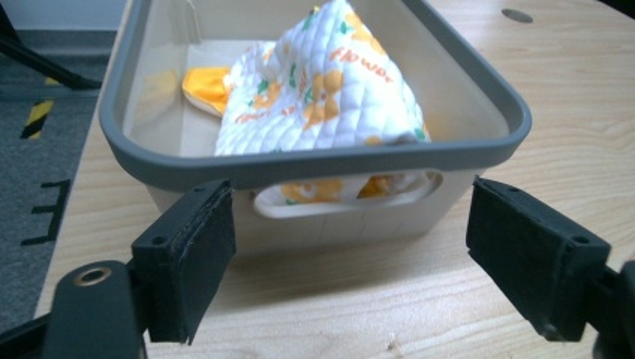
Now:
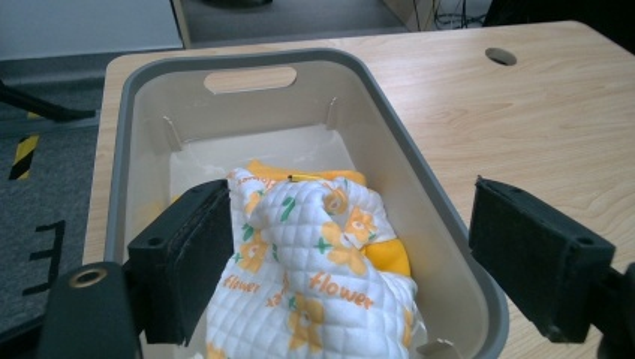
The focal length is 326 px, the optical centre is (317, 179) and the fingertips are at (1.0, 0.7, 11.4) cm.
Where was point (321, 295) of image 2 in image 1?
[341, 64]
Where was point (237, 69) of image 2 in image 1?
out of view
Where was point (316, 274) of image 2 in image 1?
[337, 49]
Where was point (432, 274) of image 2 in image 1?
[446, 117]
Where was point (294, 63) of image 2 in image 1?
out of view
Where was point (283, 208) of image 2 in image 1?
[304, 23]
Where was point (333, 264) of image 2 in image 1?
[355, 41]
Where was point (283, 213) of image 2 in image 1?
[304, 25]
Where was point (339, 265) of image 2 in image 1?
[360, 42]
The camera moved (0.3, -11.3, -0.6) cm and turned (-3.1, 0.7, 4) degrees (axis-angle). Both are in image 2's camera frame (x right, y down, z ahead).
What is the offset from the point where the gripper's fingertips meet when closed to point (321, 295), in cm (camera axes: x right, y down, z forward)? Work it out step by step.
In image 1: (341, 64)
Lens distortion: small
Corrected for the turn = (341, 64) rotated by (3.1, -0.7, -4) degrees = (329, 43)
Disparity in y = 43 - 295 = -252 px
Pixels from centre = 43 - 179 = -136 px
Depth = (focal length * move down - pixels from centre * move ahead) / disparity = (326 * (-11.3) - (-136) * (-0.6)) / (-252) = (-3683.8 - 81.6) / (-252) = -3765.4 / (-252) = 14.9 cm
Right of the camera = (x - centre x) * depth / focal length = (321 - 317) * 14.9 / 326 = 0.2 cm
Down from the camera = (y - centre y) * depth / focal length = (295 - 179) * 14.9 / 326 = 5.3 cm
Offset = (right, down, depth) - fingertips = (0.2, 5.3, 14.9) - (1.0, 0.7, 11.4) = (-0.8, 4.6, 3.5) cm
Between the fingers? no
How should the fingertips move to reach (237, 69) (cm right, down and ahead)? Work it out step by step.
In image 1: out of view, so can't triangulate
Depth: about 27.9 cm
Right of the camera = (x - centre x) * depth / focal length = (237 - 317) * 27.9 / 326 = -6.8 cm
Down from the camera = (y - centre y) * depth / focal length = (69 - 179) * 27.9 / 326 = -9.4 cm
Offset = (right, down, depth) - fingertips = (-6.8, -9.4, 27.9) - (1.0, 0.7, 11.4) = (-7.8, -10.1, 16.5) cm
Between the fingers? no
